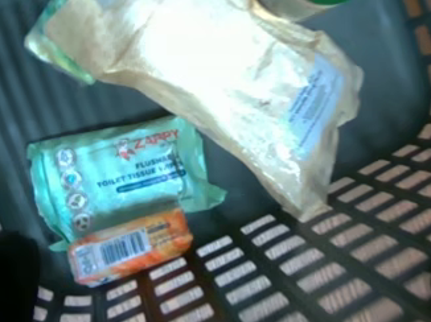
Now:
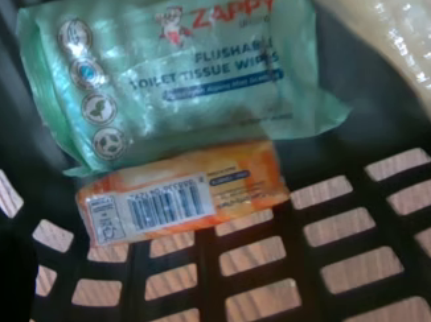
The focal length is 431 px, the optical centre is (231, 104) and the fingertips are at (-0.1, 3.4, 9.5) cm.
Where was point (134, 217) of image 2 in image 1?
[103, 257]
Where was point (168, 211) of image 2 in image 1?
[124, 251]
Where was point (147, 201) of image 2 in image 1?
[111, 246]
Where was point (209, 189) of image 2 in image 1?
[147, 235]
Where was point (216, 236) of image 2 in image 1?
[150, 280]
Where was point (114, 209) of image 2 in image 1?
[91, 253]
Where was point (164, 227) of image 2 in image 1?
[122, 262]
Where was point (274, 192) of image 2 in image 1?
[184, 233]
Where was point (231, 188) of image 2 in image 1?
[160, 234]
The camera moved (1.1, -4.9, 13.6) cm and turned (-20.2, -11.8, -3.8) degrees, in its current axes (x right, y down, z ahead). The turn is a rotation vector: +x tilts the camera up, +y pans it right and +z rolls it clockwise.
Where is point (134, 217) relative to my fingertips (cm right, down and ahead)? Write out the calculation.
In image 1: (103, 257)
Lens distortion: small
With the camera's turn undone = (103, 257) rotated by (20.2, 11.8, 3.8) degrees = (196, 91)
Disparity in y = 91 - 217 = -126 px
Pixels from centre = 91 - 104 = -13 px
Depth = (focal length * move down - pixels from centre * move ahead) / disparity = (431 * (-4.9) - (-13) * 13.6) / (-126) = (-2111.9 - (-176.8)) / (-126) = -1935.1 / (-126) = 15.4 cm
Right of the camera = (x - centre x) * depth / focal length = (134 - 231) * 15.4 / 431 = -3.5 cm
Down from the camera = (y - centre y) * depth / focal length = (217 - 104) * 15.4 / 431 = 4.0 cm
Offset = (right, down, depth) - fingertips = (-3.5, 4.0, 15.4) - (-0.1, 3.4, 9.5) = (-3.4, 0.6, 5.9) cm
Would closing now pinch that exact spot? no
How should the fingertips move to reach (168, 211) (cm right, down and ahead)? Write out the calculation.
In image 1: (124, 251)
Lens distortion: small
With the camera's turn undone = (124, 251) rotated by (20.2, 11.8, 3.8) degrees = (215, 88)
Disparity in y = 88 - 211 = -123 px
Pixels from centre = 88 - 104 = -16 px
Depth = (focal length * move down - pixels from centre * move ahead) / disparity = (431 * (-4.9) - (-16) * 13.6) / (-123) = (-2111.9 - (-217.6)) / (-123) = -1894.3 / (-123) = 15.4 cm
Right of the camera = (x - centre x) * depth / focal length = (168 - 231) * 15.4 / 431 = -2.3 cm
Down from the camera = (y - centre y) * depth / focal length = (211 - 104) * 15.4 / 431 = 3.8 cm
Offset = (right, down, depth) - fingertips = (-2.3, 3.8, 15.4) - (-0.1, 3.4, 9.5) = (-2.2, 0.4, 5.9) cm
Would closing now pinch that exact spot? no
